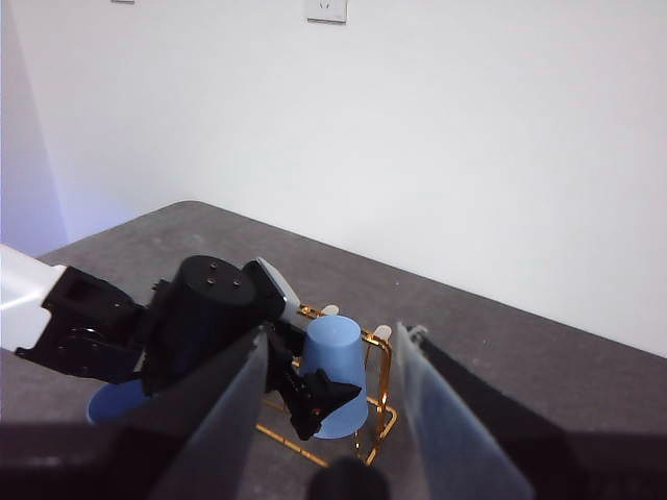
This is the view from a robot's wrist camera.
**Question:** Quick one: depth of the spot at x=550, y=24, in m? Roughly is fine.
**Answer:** Its depth is about 0.68 m.

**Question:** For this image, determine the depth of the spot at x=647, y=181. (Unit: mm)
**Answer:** 704 mm or so.

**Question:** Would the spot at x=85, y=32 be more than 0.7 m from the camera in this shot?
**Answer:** Yes

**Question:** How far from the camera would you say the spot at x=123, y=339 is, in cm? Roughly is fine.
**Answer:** About 34 cm.

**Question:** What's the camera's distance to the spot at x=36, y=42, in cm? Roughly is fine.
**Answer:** That's 124 cm.

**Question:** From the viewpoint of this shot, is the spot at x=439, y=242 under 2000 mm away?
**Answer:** Yes

